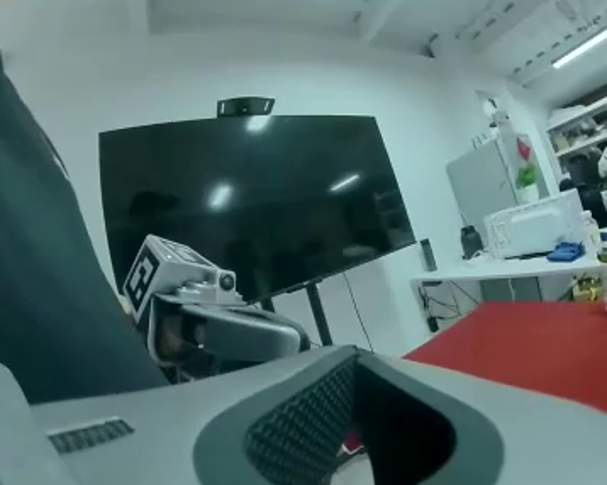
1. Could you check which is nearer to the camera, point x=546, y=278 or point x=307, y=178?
point x=307, y=178
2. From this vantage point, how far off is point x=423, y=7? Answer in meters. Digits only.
1.64
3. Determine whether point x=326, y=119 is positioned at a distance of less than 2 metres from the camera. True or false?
true
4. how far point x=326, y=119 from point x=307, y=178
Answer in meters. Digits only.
0.34
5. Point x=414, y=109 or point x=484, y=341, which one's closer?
point x=484, y=341
